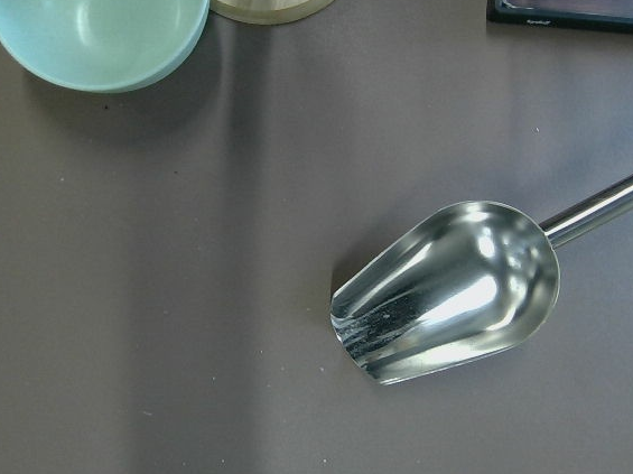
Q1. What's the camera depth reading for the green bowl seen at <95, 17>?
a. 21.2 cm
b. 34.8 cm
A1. b

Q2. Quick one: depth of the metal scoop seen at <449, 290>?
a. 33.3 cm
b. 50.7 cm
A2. a

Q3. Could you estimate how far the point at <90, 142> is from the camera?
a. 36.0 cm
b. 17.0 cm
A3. a

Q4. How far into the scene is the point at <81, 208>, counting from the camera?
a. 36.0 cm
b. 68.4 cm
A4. a

